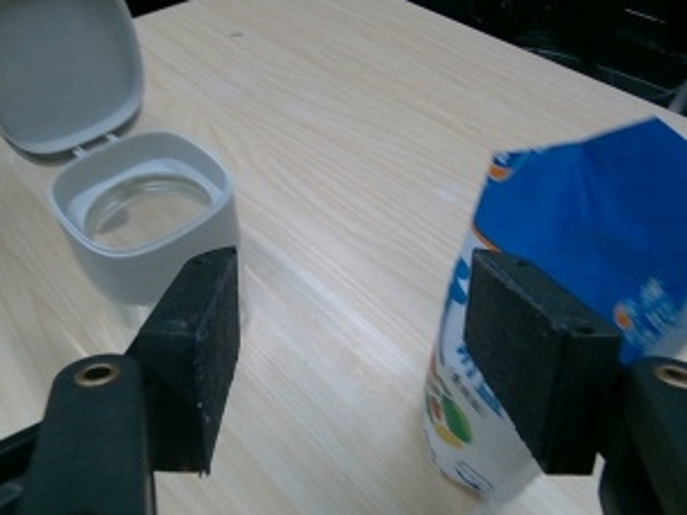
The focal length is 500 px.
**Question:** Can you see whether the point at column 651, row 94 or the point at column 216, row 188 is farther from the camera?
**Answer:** The point at column 651, row 94 is deeper.

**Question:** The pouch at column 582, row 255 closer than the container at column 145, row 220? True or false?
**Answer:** true

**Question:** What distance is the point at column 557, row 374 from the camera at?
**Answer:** That's 7.6 cm.

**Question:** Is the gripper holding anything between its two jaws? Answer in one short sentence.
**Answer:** No, the jaws are open with nothing held between them.

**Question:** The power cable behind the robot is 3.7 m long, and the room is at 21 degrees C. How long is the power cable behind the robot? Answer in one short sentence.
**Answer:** The power cable is 3.7 m long.

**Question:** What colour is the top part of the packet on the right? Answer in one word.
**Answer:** Blue

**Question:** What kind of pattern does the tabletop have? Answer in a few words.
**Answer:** A light wood grain

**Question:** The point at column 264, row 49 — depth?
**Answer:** The point at column 264, row 49 sits about 51.9 cm away.

